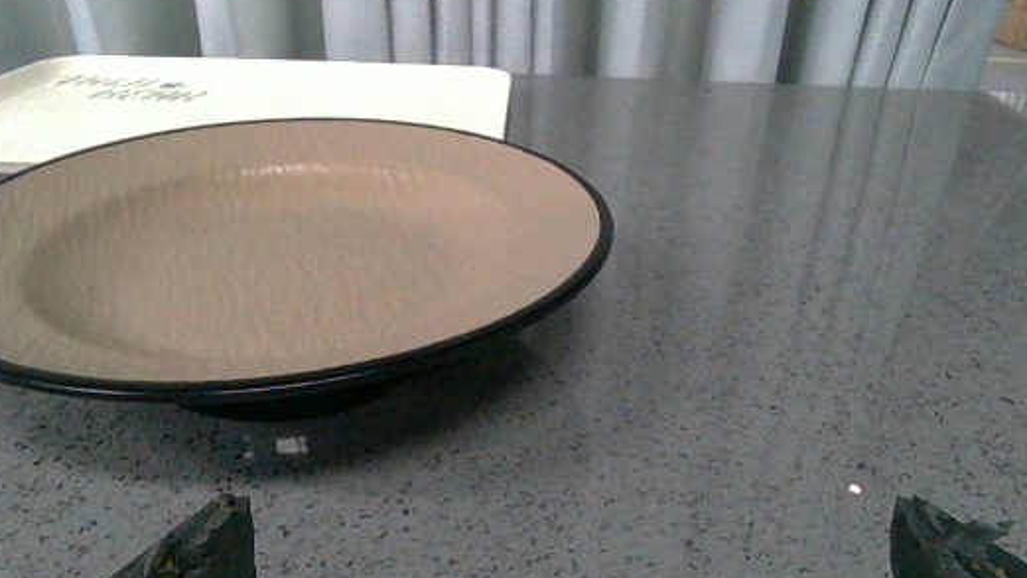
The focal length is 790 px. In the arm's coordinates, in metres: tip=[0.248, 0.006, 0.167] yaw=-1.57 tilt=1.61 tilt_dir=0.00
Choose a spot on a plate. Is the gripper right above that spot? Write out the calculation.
Plate: pixel (257, 245)
Where the gripper would land: below the image
Offset right in the image ~ -0.101 m
Offset up in the image ~ 0.211 m
Image right, in the arm's axes = (cos(yaw), sin(yaw)) = (cos(-1.57), sin(-1.57)) = (0.001, -1.000)
Image up, in the arm's axes = (-sin(yaw), cos(yaw)) = (1.000, 0.001)
Move = offset right * image right + offset up * image up = -0.101 * (0.001, -1.000) + 0.211 * (1.000, 0.001) = (0.211, 0.101) m
Target = tip + move = (0.248, 0.006) + (0.211, 0.101) = (0.459, 0.107) m
Distance to move = sqrt(0.211**2 + 0.101**2) = 0.234 m
Lined up (within 0.02 m)? 0.234 >= 0.02, so no
